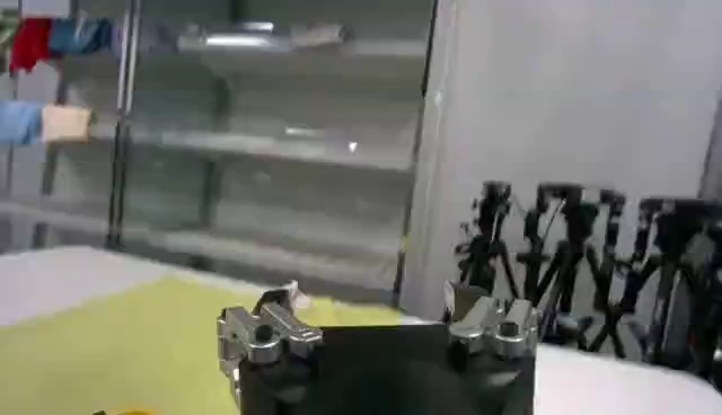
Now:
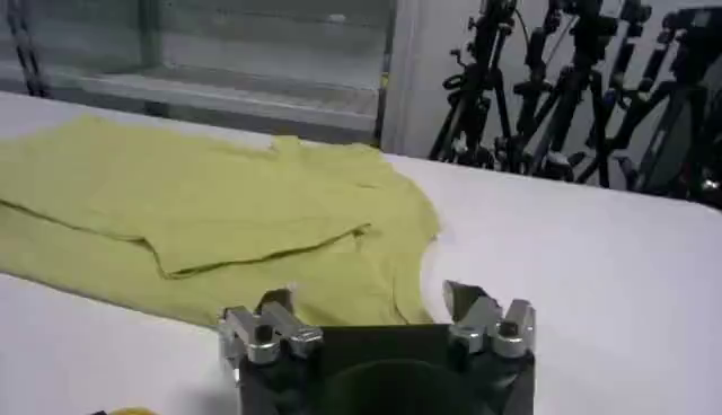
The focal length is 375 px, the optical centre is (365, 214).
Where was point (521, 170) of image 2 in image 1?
hidden
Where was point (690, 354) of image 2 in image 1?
out of view
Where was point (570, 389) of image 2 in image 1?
out of view
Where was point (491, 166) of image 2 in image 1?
hidden
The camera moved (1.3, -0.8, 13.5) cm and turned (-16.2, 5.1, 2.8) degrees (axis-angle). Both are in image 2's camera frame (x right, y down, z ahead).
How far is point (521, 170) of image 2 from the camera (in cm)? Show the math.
In image 1: hidden, so can't triangulate
Depth ≈ 111.7 cm
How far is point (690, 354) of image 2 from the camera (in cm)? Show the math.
In image 1: out of view, so can't triangulate
Depth ≈ 24.6 cm
